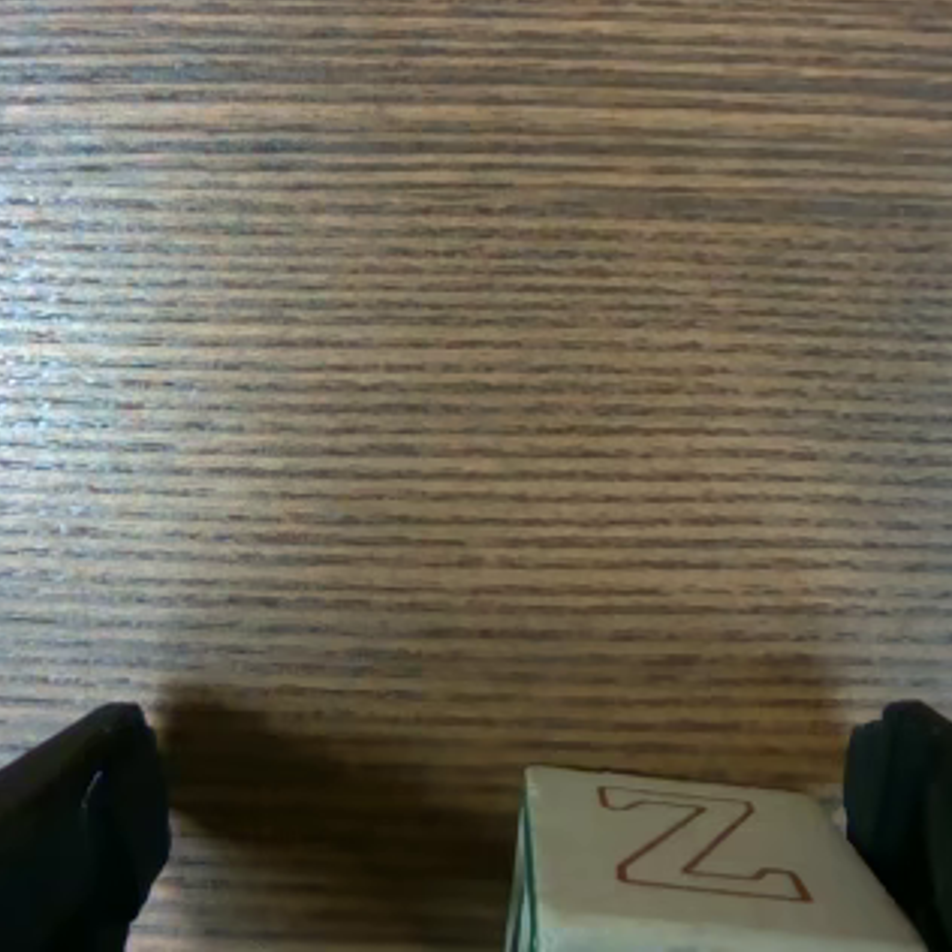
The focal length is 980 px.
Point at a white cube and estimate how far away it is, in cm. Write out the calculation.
Location: (670, 866)
Edges: (519, 860), (860, 860)
Apparent span = 860 - 519 = 341 px
Real span ~ 3.1 cm
Depth = focal length * real span / apparent span = 980 * 3.1 / 341 = 8.9 cm
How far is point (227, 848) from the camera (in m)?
0.102
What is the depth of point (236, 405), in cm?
10.1
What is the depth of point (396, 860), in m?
0.102
